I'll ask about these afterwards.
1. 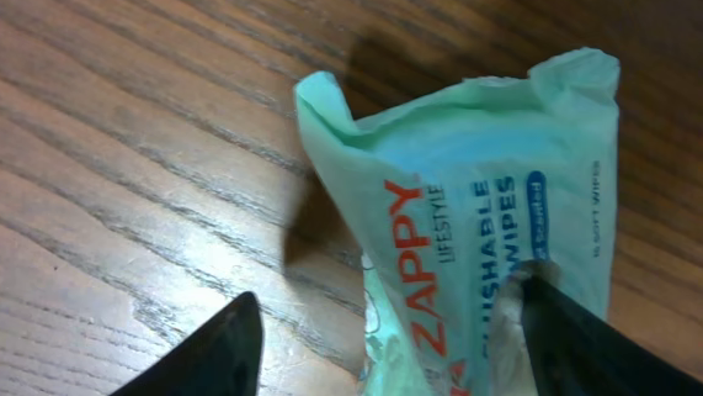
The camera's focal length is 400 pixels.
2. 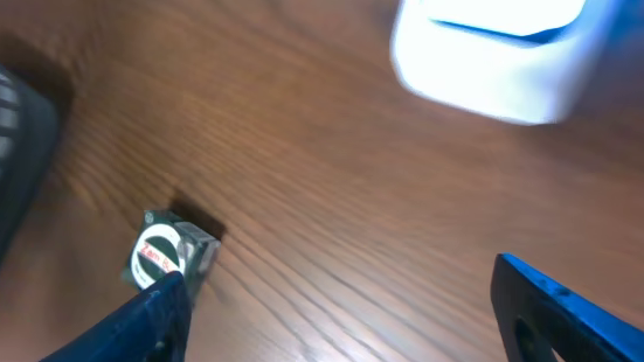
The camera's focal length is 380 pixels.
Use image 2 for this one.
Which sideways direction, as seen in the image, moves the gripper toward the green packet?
left
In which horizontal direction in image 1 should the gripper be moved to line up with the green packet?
right
